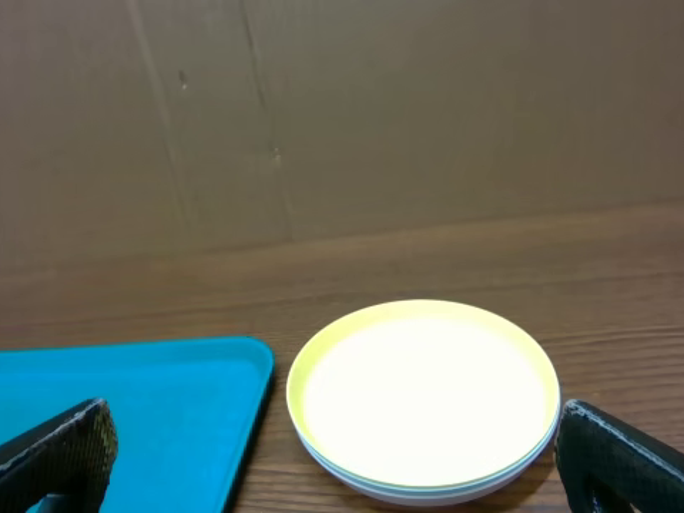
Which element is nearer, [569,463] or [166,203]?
[569,463]

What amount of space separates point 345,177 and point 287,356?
273 millimetres

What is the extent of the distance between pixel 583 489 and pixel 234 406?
315mm

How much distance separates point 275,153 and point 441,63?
0.228 metres

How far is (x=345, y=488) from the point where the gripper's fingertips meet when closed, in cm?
22.0

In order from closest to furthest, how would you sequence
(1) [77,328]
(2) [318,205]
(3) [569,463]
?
(3) [569,463] < (1) [77,328] < (2) [318,205]

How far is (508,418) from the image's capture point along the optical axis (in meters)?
0.301

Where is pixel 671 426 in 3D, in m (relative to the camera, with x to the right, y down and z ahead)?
(0.203, 0.105, 0.286)

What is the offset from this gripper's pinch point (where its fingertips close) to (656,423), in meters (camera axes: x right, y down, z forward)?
(0.198, 0.070, 0.195)

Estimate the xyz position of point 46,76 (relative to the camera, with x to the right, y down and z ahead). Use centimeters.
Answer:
(-38.7, -23.6, 59.2)

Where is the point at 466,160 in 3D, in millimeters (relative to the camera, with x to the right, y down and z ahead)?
(154, -119, 572)

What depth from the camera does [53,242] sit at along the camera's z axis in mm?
701

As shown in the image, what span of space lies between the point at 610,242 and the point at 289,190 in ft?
1.260

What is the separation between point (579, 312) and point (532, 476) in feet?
0.579

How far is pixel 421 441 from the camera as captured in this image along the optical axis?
299 millimetres

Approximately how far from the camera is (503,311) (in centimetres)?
42.1

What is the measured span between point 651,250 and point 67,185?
0.740 meters

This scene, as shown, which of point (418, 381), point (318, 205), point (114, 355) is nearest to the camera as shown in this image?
point (418, 381)

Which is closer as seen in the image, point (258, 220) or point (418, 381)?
point (418, 381)

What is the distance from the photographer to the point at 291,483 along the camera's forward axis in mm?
295

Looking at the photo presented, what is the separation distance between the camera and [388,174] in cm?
59.2

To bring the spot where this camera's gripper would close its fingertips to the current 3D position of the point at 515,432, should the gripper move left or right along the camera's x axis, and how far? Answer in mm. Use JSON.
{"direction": "right", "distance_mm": 110}

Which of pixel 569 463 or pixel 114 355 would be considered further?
pixel 114 355

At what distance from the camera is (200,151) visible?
61.0cm

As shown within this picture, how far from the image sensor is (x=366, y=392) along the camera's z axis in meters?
0.342

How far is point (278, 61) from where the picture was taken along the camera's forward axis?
55.1cm

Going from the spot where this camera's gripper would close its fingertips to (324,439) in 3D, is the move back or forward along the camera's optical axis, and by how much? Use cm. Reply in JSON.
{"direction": "forward", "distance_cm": 21.1}
